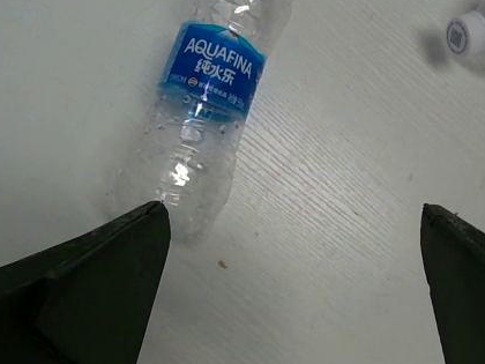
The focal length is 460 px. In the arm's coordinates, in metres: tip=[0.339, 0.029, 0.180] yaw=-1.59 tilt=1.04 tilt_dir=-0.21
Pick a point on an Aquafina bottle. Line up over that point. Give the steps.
Aquafina bottle: at (211, 78)
Where the gripper would land: (227, 216)
Gap right in the image ≈ -0.018 m
Gap up in the image ≈ 0.077 m
Image right, in the arm's axes = (cos(yaw), sin(yaw)) = (cos(-1.59), sin(-1.59)) = (-0.019, -1.000)
Image up, in the arm's axes = (-sin(yaw), cos(yaw)) = (1.000, -0.019)
Move = gap right × image right + gap up × image up = -0.018 × (-0.019, -1.000) + 0.077 × (1.000, -0.019) = (0.077, 0.017) m
Goal = tip + move = (0.339, 0.029) + (0.077, 0.017) = (0.416, 0.046) m
Distance to move = √(0.077² + 0.017²) = 0.079 m
Lined up already (within 0.02 m)? 0.079 ≥ 0.02, so no
